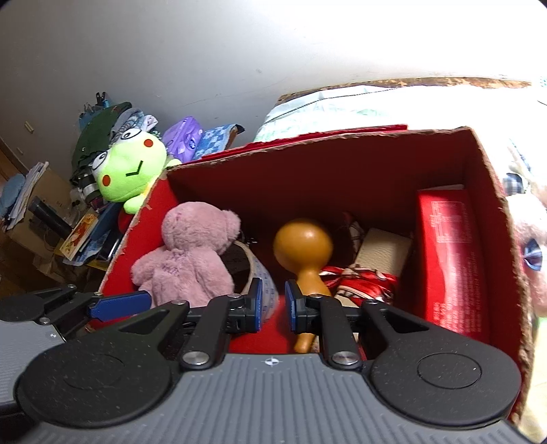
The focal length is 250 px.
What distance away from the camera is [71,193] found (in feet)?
2.469

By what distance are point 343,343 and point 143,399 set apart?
0.174ft

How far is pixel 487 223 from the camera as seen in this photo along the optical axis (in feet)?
0.392

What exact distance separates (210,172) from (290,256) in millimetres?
112

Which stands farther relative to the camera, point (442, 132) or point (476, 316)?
point (442, 132)

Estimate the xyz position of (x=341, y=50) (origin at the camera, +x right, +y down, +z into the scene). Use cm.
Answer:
(14.8, -37.4, 44.9)

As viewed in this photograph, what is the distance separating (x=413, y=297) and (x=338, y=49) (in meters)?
0.512

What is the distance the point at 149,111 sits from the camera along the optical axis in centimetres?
72.3

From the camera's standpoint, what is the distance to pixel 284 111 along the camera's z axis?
0.503 meters

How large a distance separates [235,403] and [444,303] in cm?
13.7

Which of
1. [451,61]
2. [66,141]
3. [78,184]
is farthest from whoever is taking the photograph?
[66,141]

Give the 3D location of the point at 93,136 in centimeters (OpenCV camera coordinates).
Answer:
(-47.0, -22.4, 51.8)

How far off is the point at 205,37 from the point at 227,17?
8.0 centimetres

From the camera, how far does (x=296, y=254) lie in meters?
0.233

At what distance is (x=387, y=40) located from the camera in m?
0.395

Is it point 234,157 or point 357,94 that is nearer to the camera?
point 234,157

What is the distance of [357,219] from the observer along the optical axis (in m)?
0.242

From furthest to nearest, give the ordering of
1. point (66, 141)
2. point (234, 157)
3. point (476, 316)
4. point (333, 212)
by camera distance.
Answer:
1. point (66, 141)
2. point (333, 212)
3. point (234, 157)
4. point (476, 316)

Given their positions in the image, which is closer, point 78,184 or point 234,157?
point 234,157

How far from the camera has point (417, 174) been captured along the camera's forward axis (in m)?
0.178

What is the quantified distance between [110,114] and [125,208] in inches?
14.52

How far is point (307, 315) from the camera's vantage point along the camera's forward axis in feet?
0.322

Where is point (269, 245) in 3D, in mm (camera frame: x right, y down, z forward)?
(-5, 28, 298)
